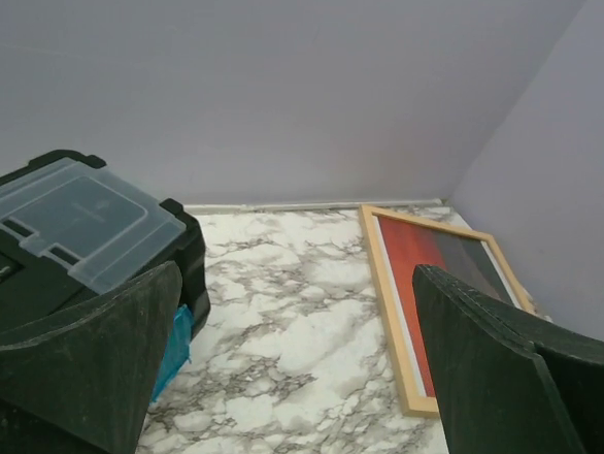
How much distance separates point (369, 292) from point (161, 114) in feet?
1.42

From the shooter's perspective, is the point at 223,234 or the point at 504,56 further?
the point at 504,56

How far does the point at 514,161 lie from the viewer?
88.0 cm

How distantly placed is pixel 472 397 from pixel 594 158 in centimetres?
84.2

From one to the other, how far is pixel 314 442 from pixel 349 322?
195mm

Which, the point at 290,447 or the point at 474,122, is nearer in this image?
the point at 290,447

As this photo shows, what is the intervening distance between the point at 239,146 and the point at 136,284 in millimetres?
572

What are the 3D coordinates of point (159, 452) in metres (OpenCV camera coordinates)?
(-0.149, 0.235, 0.423)

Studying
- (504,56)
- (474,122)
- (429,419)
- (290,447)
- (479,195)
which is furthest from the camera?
(479,195)

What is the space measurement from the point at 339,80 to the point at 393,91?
0.383 ft

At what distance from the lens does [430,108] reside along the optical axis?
78.0cm

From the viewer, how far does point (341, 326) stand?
61.9cm

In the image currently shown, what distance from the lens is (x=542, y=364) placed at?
2.67 inches

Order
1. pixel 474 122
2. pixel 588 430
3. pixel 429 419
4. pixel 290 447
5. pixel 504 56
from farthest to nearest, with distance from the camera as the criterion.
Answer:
1. pixel 474 122
2. pixel 504 56
3. pixel 429 419
4. pixel 290 447
5. pixel 588 430

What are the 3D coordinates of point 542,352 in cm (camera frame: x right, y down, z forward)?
(4.3, 2.2, 7.0)

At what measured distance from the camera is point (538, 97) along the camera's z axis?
823mm

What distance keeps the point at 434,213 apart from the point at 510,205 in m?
0.17

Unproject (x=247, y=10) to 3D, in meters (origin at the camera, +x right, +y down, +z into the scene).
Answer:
(-0.070, -0.278, 0.518)

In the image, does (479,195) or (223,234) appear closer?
(223,234)

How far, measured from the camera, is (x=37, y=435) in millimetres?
73

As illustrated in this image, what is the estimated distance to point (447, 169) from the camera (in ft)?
3.13

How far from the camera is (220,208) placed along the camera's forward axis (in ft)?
2.40

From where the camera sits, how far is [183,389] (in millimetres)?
477
